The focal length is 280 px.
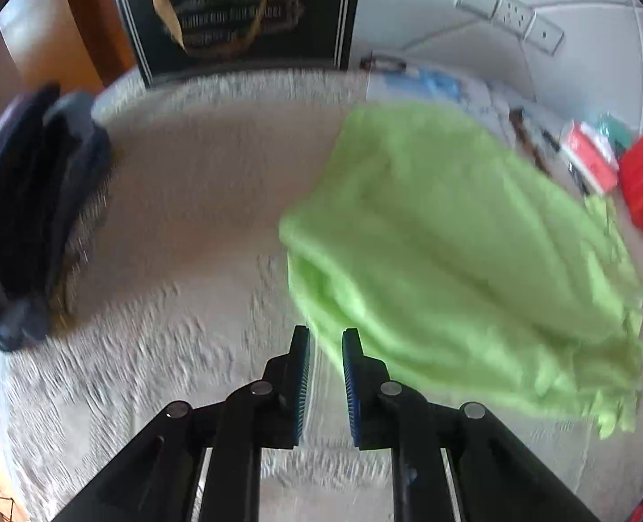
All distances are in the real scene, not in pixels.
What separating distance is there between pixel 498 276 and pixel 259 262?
0.20 meters

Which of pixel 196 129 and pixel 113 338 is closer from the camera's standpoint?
pixel 113 338

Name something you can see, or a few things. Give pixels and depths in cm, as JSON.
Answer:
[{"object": "whitish textured bedcover", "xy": [181, 214], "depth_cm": 20.7}]

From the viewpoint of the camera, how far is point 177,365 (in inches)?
6.50

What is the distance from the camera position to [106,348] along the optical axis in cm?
16.2

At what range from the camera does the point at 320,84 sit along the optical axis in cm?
27.9

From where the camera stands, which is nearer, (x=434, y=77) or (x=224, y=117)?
(x=224, y=117)

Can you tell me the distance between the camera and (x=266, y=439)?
0.208ft

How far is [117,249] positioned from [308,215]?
0.17 metres

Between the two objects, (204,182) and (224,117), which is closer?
(204,182)

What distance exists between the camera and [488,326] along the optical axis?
0.550 ft

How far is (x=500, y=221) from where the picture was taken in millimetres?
223

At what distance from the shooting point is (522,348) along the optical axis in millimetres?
168

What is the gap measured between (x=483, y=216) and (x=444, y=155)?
76 millimetres

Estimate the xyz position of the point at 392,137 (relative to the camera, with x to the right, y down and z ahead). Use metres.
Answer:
(0.071, -0.124, 0.250)

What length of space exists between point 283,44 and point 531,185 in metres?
0.34

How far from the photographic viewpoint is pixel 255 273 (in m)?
0.19

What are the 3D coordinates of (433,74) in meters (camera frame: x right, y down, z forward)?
(0.157, -0.262, 0.298)
